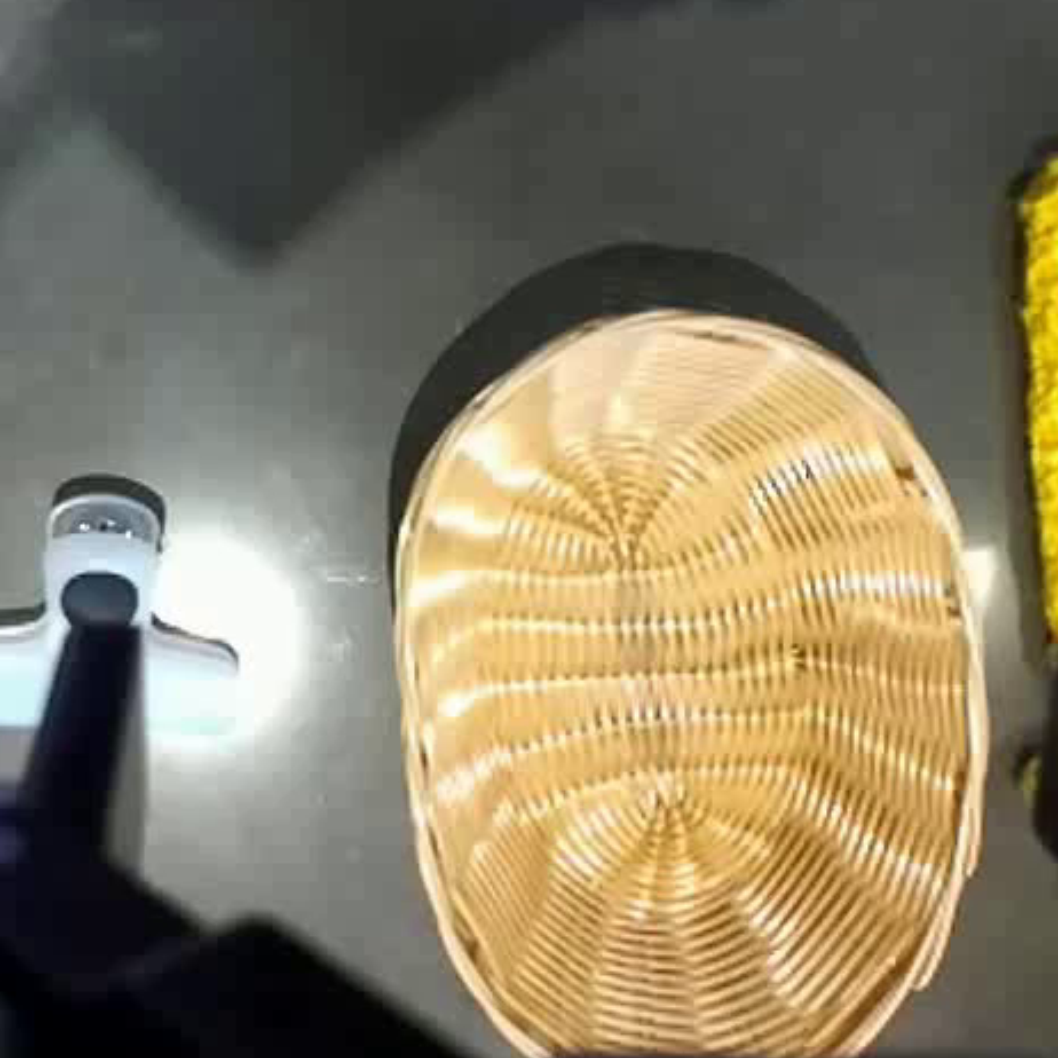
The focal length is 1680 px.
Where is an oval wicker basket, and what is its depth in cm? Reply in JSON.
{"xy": [683, 614], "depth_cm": 50.7}
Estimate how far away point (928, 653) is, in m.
0.471
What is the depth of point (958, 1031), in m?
0.539
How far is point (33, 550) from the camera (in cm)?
50.5
